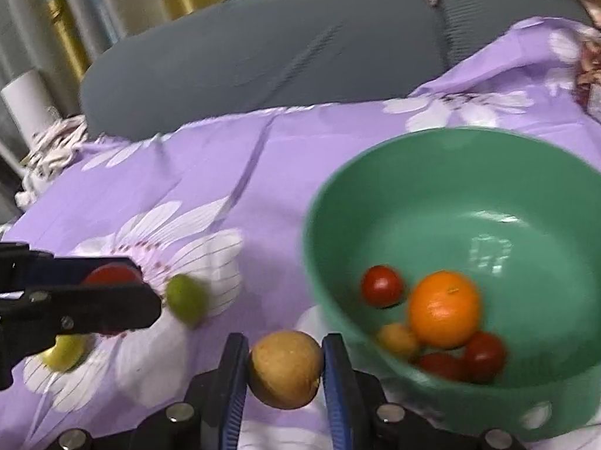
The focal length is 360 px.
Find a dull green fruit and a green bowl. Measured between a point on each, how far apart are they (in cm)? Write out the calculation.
Dull green fruit: at (186, 296), depth ~ 25.9 cm
Green bowl: at (508, 211), depth ~ 23.9 cm
Offset in the image plane ~ 25.4 cm
Depth offset = 25.9 - 23.9 = 2.0 cm
Distance = sqrt(offset in the image plane**2 + depth offset**2) = sqrt(25.4**2 + 2.0**2) = 25.5 cm
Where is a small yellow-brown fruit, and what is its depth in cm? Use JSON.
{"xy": [284, 359], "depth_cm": 10.5}
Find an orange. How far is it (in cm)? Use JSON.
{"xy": [443, 301], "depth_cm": 18.3}
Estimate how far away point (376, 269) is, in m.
0.230
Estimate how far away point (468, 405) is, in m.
0.109
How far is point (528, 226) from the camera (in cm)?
22.9
